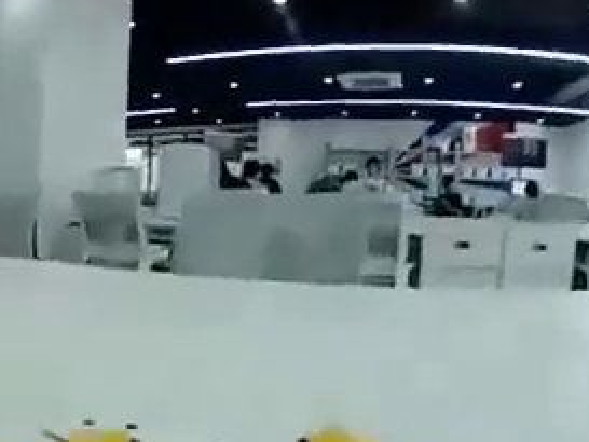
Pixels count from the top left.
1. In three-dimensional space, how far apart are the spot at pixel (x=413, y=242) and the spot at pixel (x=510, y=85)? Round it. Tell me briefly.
It's about 4.3 m.
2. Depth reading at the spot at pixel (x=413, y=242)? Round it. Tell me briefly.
Looks like 2.2 m.
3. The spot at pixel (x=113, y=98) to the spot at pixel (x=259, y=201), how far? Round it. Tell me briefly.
2.7 m
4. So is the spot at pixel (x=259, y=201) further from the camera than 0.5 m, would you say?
yes
